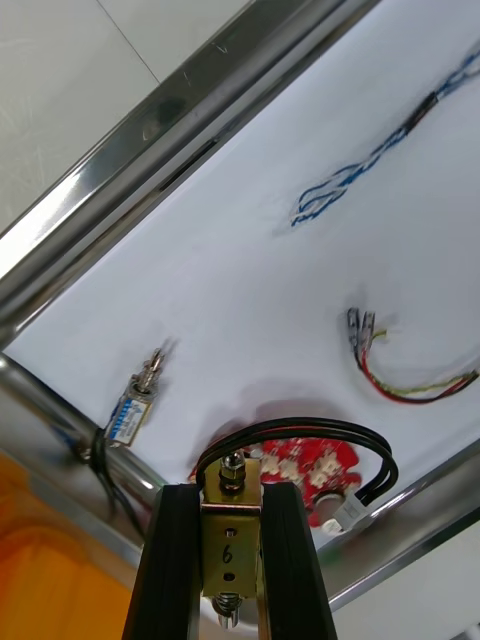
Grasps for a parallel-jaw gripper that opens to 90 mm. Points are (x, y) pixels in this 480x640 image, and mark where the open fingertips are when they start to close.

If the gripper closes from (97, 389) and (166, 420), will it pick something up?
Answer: Yes

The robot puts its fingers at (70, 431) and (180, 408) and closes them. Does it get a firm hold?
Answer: No

